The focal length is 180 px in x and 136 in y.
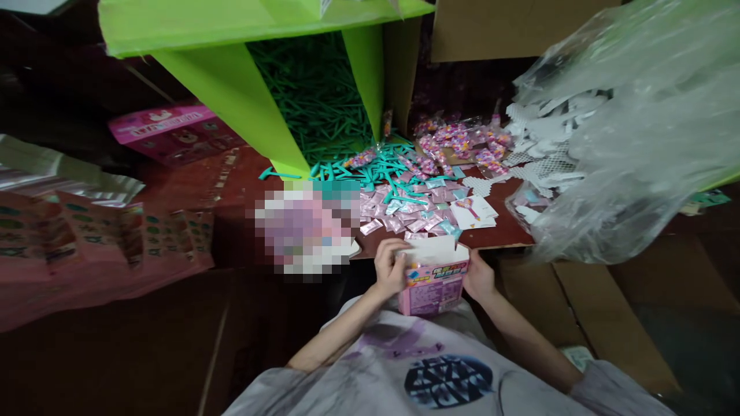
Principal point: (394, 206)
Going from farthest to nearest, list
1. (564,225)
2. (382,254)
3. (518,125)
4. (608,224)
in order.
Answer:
1. (518,125)
2. (608,224)
3. (564,225)
4. (382,254)

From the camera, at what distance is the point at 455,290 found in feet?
1.231

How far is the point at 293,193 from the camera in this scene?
481 millimetres

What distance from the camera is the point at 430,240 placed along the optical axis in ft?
1.152

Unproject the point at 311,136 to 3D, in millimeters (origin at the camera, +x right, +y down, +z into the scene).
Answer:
(-265, -297, 583)

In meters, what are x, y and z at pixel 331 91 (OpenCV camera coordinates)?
(-0.191, -0.463, 0.558)

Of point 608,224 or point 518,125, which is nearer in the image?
point 608,224

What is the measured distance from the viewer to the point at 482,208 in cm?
47.1

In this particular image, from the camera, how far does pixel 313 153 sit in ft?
1.808

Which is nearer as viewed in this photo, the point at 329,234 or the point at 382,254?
the point at 382,254

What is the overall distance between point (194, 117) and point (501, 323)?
0.912 metres

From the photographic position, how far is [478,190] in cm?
52.1

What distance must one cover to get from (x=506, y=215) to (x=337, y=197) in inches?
17.52

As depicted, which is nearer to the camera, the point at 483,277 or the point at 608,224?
the point at 483,277

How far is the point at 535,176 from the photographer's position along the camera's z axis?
1.779 ft

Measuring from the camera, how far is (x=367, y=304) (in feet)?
0.986

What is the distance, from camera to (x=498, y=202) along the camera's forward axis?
1.649 feet

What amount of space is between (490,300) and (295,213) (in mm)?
477

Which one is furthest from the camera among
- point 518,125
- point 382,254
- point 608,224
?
point 518,125

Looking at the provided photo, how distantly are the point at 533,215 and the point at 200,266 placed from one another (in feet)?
2.447

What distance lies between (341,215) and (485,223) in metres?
0.360

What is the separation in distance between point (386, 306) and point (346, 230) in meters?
0.254

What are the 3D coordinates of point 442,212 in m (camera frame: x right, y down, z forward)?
(0.124, 0.020, 0.473)
